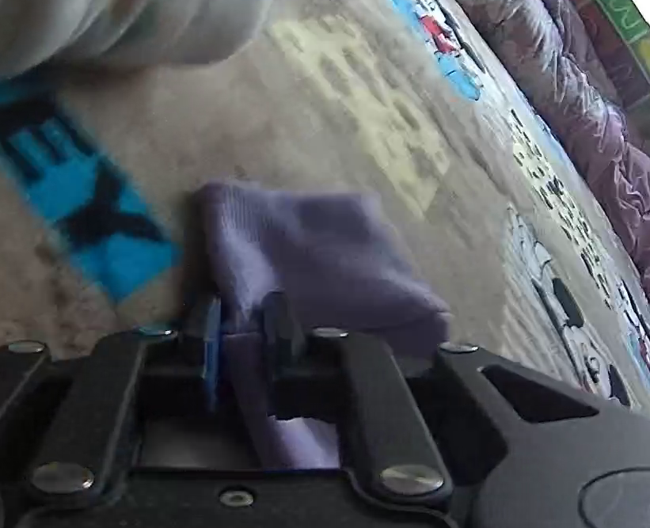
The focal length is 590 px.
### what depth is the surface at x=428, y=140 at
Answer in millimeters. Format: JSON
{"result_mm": 425}

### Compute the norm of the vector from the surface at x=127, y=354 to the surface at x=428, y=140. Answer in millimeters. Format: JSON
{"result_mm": 366}

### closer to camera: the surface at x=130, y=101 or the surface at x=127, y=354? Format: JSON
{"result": "surface at x=127, y=354"}

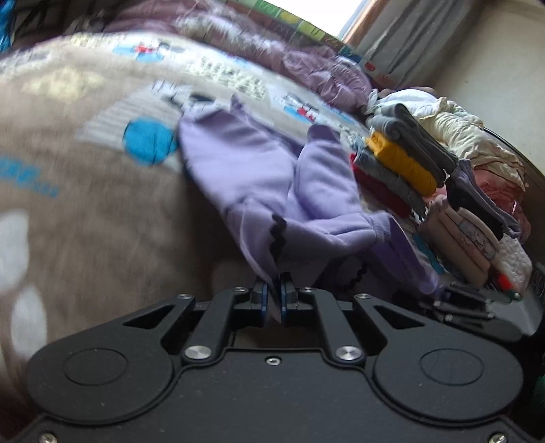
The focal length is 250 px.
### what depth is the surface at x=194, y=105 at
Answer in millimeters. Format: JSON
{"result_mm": 458}

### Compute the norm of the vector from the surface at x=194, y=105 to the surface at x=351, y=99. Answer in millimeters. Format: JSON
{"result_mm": 1176}

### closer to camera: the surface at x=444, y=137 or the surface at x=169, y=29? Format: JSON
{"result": "surface at x=444, y=137"}

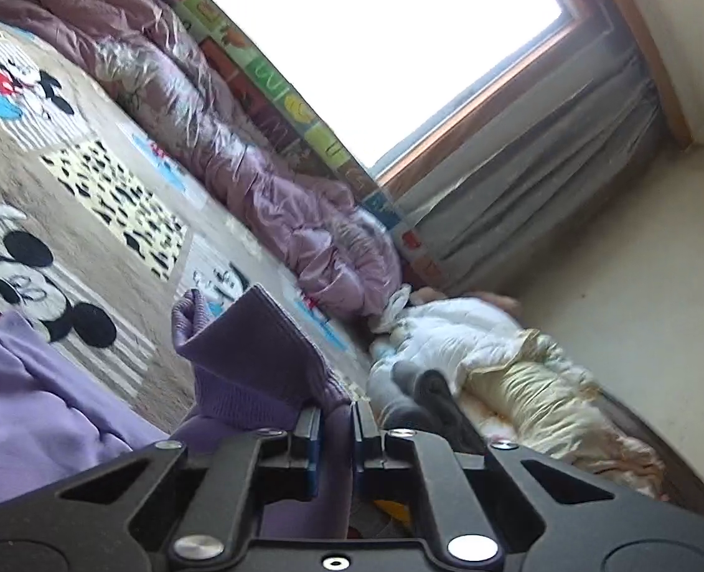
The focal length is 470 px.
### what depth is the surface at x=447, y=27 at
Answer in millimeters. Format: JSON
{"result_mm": 1685}

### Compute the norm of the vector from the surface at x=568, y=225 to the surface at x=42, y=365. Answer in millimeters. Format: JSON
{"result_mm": 2135}

